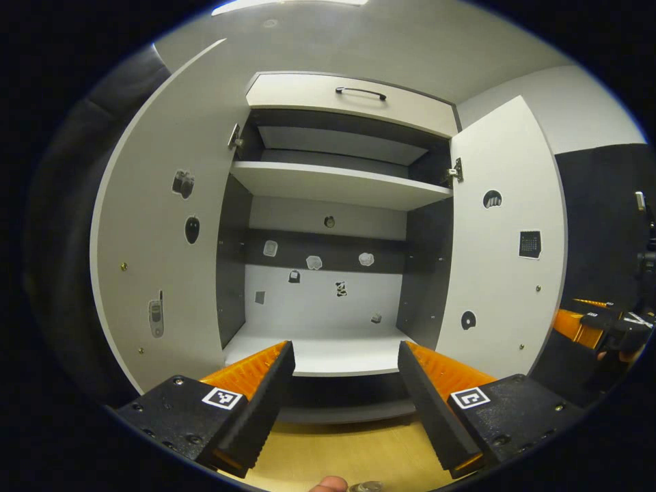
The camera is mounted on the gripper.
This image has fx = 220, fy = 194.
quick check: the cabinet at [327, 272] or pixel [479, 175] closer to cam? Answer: pixel [479, 175]
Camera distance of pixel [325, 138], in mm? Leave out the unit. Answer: 523
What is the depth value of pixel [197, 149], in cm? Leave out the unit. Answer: 21.8
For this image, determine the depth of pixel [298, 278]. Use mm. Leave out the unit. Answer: 631
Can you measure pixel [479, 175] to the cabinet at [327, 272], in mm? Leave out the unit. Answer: 489
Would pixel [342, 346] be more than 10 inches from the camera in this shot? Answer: yep
